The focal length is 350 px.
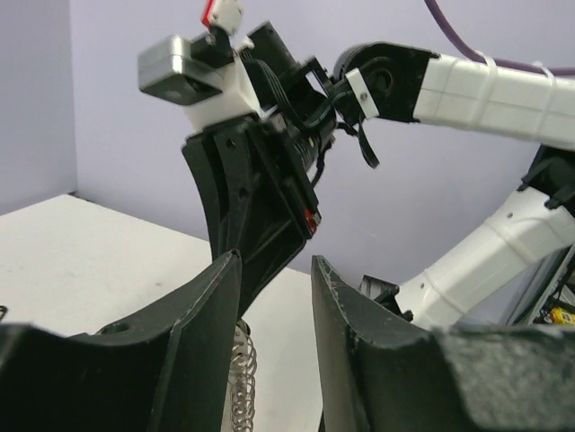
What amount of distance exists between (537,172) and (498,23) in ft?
1.087

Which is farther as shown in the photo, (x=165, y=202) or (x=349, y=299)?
(x=165, y=202)

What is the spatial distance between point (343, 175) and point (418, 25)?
279mm

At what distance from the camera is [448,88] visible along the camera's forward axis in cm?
28.1

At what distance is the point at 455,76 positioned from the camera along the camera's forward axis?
0.913 ft

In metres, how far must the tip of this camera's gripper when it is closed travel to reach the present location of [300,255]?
0.628

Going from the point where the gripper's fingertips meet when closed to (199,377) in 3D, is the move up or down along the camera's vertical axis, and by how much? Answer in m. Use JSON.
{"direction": "down", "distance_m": 0.021}

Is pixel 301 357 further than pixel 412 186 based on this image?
No

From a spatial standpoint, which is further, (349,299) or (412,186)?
(412,186)

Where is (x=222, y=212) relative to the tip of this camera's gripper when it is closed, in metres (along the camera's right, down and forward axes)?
(-0.037, -0.022, 0.088)

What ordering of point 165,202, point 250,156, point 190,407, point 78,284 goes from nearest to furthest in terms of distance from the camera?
point 190,407
point 250,156
point 78,284
point 165,202

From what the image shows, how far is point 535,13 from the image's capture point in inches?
20.87

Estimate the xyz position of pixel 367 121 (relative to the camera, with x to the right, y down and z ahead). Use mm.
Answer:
(148, -178, 641)

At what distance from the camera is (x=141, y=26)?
697mm

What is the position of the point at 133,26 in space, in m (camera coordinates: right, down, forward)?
(-0.306, -0.388, 0.702)

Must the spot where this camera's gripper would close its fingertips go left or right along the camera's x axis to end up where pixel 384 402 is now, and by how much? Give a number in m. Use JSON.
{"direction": "right", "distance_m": 0.019}

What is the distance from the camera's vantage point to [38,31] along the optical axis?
670 mm

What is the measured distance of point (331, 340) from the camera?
8.0 cm

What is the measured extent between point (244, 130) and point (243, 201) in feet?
0.144

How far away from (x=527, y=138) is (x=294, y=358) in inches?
15.74

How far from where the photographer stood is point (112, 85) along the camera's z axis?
75.8cm

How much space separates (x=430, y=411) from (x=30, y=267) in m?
0.697

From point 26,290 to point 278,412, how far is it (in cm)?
41.8

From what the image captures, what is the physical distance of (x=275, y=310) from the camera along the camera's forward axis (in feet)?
1.997

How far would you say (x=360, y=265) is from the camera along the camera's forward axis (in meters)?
0.745

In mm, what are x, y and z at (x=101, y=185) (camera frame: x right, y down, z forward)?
(-453, -84, 862)

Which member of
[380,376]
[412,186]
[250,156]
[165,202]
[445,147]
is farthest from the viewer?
[165,202]
